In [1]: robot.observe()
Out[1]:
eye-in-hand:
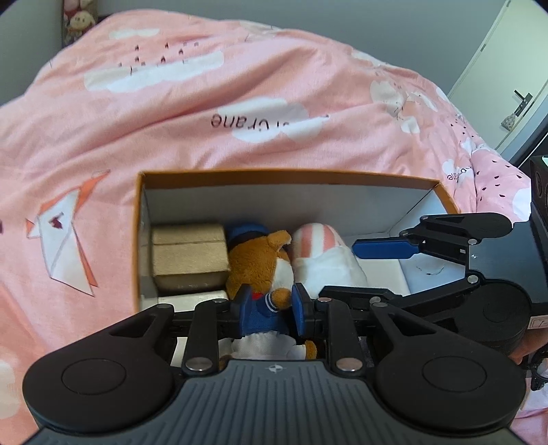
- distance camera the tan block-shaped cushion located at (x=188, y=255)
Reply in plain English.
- Somewhere near 0.176 meters.
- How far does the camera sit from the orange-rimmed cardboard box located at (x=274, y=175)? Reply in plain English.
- The camera is 0.174 meters from the orange-rimmed cardboard box located at (x=274, y=175).
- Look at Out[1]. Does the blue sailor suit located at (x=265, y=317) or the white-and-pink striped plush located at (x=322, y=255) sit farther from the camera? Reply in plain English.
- I think the white-and-pink striped plush.
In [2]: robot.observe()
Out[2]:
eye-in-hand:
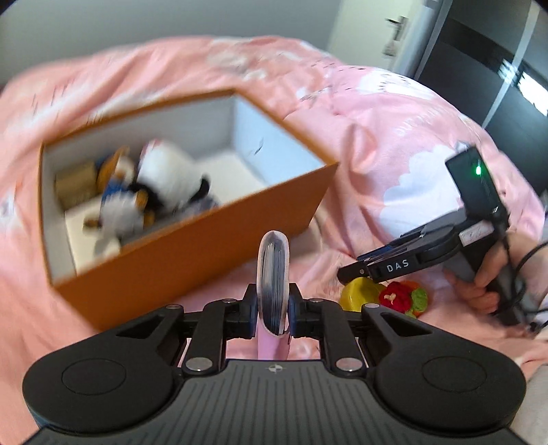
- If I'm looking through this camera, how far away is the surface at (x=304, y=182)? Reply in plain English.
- About 0.239 meters.
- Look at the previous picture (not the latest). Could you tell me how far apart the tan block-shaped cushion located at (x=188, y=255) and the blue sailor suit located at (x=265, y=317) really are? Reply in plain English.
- Somewhere around 0.070 meters.
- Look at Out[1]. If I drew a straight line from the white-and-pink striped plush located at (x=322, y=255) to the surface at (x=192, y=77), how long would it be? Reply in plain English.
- Roughly 0.281 meters in a straight line.
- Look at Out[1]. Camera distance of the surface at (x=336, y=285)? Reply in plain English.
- Estimated at 0.170 meters.
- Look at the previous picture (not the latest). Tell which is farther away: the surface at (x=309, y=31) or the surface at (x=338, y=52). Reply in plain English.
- My answer is the surface at (x=309, y=31).
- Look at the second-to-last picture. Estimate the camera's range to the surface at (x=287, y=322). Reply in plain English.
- Its depth is about 0.166 meters.
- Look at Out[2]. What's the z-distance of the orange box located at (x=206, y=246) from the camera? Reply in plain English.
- Maybe 0.207 meters.
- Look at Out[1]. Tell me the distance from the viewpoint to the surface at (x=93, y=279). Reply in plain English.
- Estimated at 0.171 meters.
